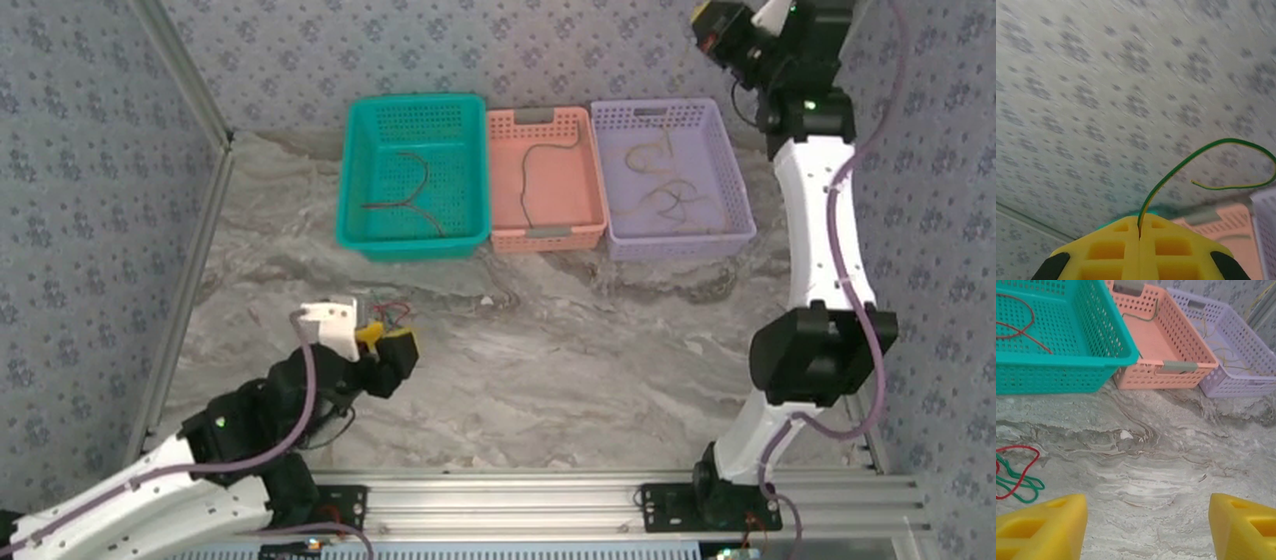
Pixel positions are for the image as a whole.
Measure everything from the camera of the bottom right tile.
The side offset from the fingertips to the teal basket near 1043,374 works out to 13.9 cm left.
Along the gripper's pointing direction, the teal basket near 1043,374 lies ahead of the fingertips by 23.0 cm.
